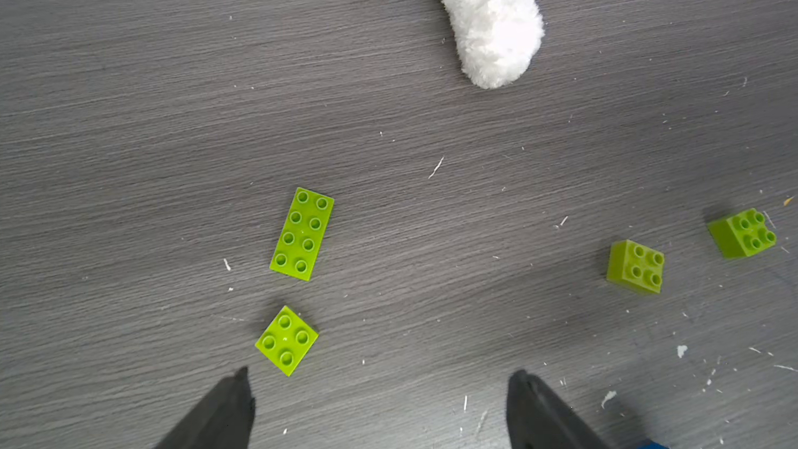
As seen in the frame, on which horizontal side of the fingertips is the long lime brick at (x=302, y=234)?
left

Should the gripper translate right or left in the image frame to increase separation from the small lime brick at (x=286, y=342)?
right

